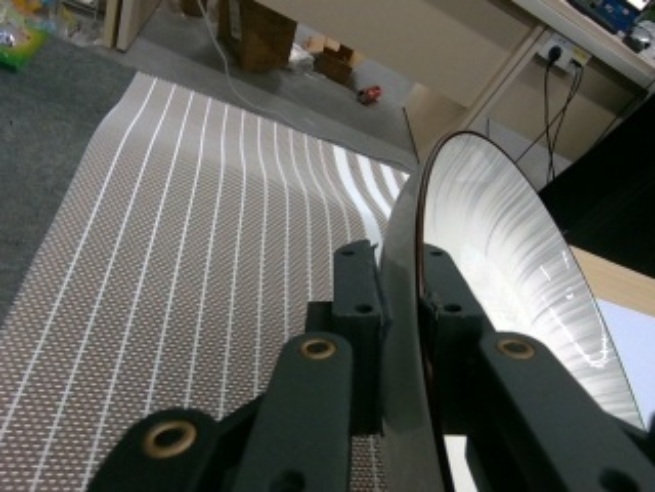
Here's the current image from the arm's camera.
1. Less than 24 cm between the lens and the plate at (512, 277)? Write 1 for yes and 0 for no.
1
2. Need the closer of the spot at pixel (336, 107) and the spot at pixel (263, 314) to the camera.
Should be the spot at pixel (263, 314).
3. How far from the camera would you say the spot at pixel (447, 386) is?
That's 7.5 cm.
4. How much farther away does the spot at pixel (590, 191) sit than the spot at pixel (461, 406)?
Close to 140.4 cm.
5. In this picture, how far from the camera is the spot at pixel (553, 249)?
Roughly 18.8 cm.
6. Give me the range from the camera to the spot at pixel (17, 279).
Close to 82.1 cm.
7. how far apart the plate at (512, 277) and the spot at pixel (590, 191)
My estimate is 155.5 cm.
